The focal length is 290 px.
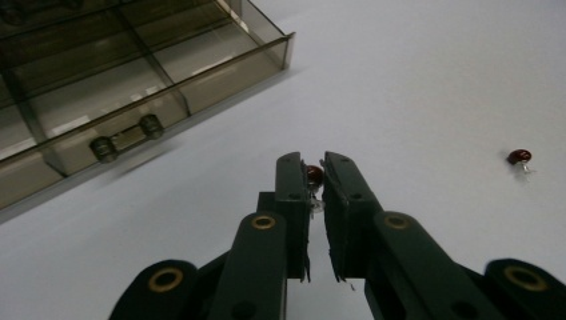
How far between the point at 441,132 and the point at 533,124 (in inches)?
2.93

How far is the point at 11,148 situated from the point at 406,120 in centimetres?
23.5

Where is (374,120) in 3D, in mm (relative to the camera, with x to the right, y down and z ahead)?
(61, -26, 193)

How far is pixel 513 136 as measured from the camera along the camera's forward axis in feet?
0.651

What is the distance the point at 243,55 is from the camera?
16.4 centimetres

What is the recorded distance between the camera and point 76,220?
0.466 feet

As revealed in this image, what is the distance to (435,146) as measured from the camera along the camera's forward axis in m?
0.188

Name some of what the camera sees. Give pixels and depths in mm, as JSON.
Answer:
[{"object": "small red component", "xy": [314, 176], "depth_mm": 94}]

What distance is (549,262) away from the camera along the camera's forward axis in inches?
6.16

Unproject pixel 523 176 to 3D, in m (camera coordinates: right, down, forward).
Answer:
(0.153, 0.010, 0.183)

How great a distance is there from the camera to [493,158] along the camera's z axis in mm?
188

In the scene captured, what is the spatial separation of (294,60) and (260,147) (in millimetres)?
79

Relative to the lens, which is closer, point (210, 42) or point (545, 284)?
point (545, 284)

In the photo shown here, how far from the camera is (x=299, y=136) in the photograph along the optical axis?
0.592 feet

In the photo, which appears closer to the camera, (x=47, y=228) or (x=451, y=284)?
(x=451, y=284)

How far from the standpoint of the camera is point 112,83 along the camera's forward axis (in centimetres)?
18.4

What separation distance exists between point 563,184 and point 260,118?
0.646 ft

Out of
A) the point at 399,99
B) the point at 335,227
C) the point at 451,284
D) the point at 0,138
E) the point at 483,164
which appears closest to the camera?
the point at 451,284
